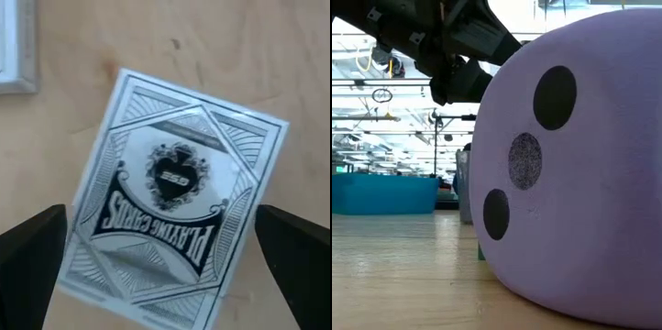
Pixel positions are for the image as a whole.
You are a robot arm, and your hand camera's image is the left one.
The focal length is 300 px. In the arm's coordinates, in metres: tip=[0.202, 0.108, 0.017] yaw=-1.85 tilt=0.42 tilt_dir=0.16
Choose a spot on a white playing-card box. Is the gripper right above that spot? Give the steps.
White playing-card box: at (170, 196)
Spot straight below the gripper: (164, 214)
Error right in the picture ~ 0.002 m
Error up in the picture ~ 0.007 m
Picture right, in the arm's axes = (cos(yaw), sin(yaw)) = (cos(-1.85), sin(-1.85)) = (-0.276, -0.961)
Picture up, in the arm's axes = (-sin(yaw), cos(yaw)) = (0.961, -0.276)
Move = error right * picture right + error up * picture up = 0.002 * (-0.276, -0.961) + 0.007 * (0.961, -0.276) = (0.006, -0.004) m
Target = tip + move = (0.202, 0.108) + (0.006, -0.004) = (0.208, 0.104) m
Distance to move = sqrt(0.006**2 + (-0.004)**2) = 0.007 m
Lined up (within 0.02 m)? 0.007 < 0.02, so yes
